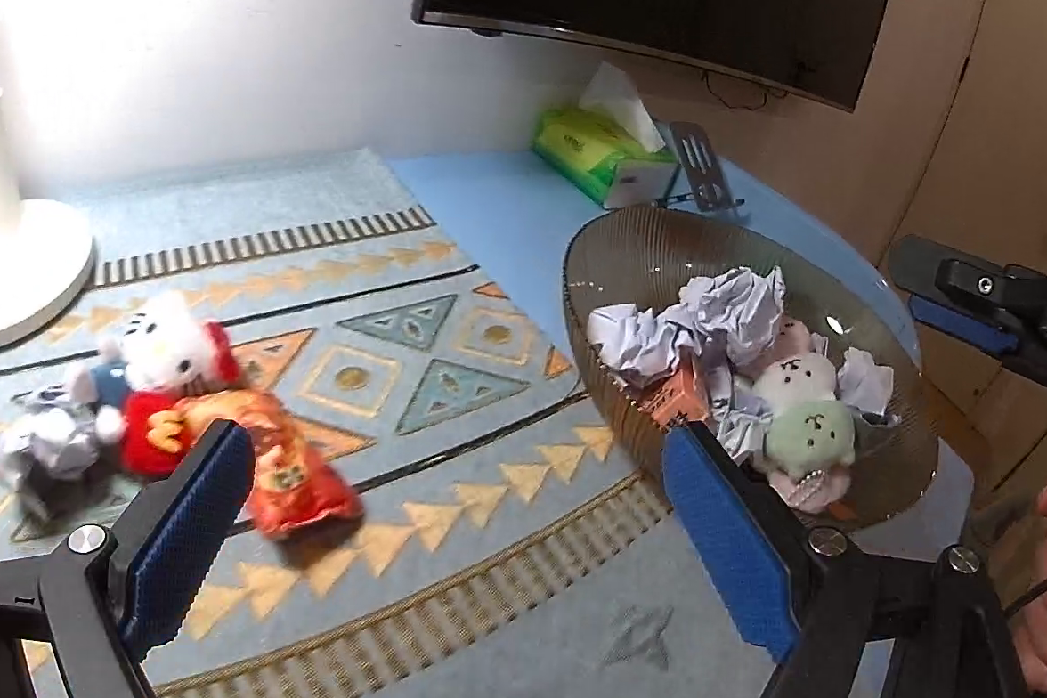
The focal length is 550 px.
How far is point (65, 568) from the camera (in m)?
0.06
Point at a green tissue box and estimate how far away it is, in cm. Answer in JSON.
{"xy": [581, 143], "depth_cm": 53.9}
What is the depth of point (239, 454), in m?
0.10
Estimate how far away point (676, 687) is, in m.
0.17
